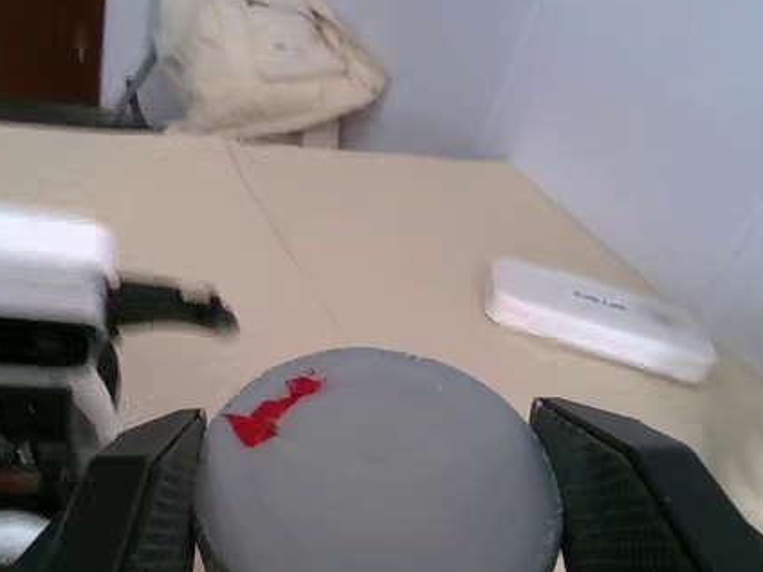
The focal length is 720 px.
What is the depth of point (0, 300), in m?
0.192
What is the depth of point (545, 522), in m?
0.089
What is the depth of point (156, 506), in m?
0.075
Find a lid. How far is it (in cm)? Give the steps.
Pixel: (374, 504)
Edge pixels: (196, 490), (560, 545)
Apparent size = √((560 - 196)² + (545 - 490)²) = 368 px
Actual size ≈ 4.6 cm
Depth = focal length · actual size / apparent size = 720 · 4.6 / 368 = 9.0 cm
